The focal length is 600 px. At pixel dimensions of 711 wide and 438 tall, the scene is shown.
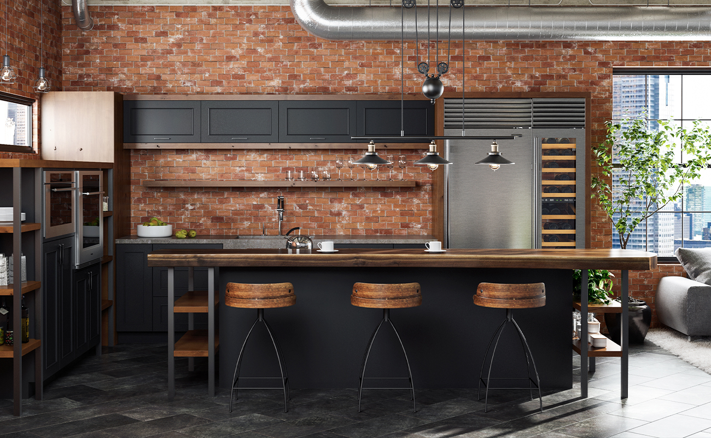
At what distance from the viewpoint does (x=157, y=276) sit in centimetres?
626

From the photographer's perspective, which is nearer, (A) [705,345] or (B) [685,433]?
(B) [685,433]

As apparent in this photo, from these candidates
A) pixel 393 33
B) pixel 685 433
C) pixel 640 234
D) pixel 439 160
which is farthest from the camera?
pixel 640 234

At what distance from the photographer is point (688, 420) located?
3.99 metres

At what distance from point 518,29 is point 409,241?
238 cm

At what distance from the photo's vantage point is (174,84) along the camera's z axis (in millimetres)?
6926

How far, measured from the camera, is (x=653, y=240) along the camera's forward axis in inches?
285

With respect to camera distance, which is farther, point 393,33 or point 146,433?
point 393,33

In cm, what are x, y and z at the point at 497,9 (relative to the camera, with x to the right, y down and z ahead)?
(139, -205, 588)

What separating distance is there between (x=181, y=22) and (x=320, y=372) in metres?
4.48

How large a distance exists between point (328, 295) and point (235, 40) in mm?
3700

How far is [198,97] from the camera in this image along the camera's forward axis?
6.59 m

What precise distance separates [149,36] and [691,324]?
22.0ft

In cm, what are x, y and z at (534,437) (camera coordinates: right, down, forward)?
(111, 135, 372)

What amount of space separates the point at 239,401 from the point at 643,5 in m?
6.00

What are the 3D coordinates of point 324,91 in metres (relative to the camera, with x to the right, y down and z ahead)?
(-0.36, -1.48, 6.96)

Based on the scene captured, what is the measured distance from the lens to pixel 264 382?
15.3ft

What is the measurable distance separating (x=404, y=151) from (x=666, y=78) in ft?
10.6

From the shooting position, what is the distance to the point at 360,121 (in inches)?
261

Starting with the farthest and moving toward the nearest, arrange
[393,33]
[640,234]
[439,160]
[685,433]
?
[640,234] > [393,33] > [439,160] > [685,433]

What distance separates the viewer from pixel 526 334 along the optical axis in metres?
4.66

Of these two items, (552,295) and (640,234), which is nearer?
(552,295)

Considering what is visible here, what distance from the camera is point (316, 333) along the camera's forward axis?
4684 millimetres
